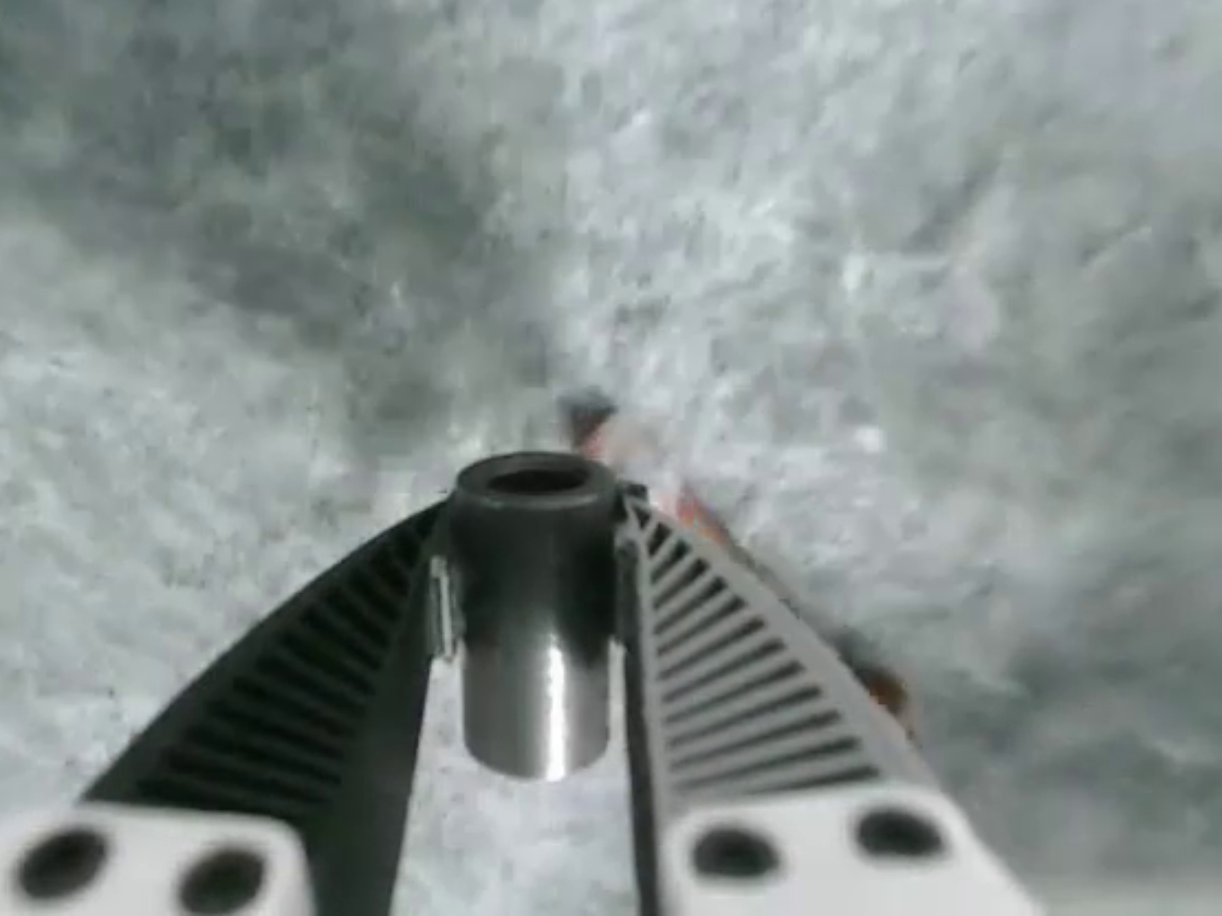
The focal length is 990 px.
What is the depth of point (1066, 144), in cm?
13.8
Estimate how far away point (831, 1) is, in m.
0.13
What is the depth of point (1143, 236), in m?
0.14
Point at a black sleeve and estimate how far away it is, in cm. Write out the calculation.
Location: (533, 630)
Edge pixels: (520, 777), (526, 452)
Apparent size = √((526 − 520)² + (777 − 452)²) = 325 px
Actual size ≈ 3.8 cm
Depth = focal length × actual size ÷ apparent size = 990 × 3.8 ÷ 325 = 11.6 cm
